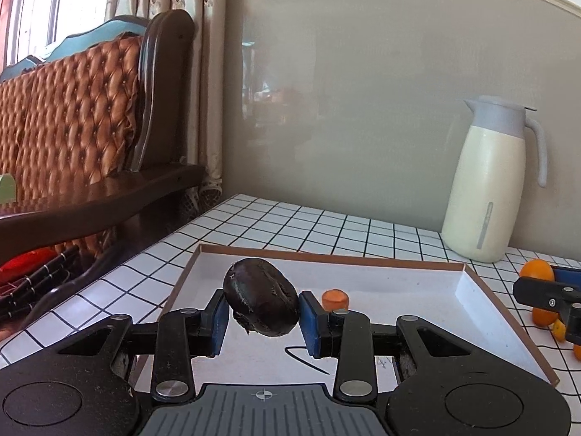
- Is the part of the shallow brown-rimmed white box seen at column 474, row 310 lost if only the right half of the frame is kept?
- No
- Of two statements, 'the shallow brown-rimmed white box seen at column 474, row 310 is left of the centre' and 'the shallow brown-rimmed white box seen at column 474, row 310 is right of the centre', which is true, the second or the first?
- The second
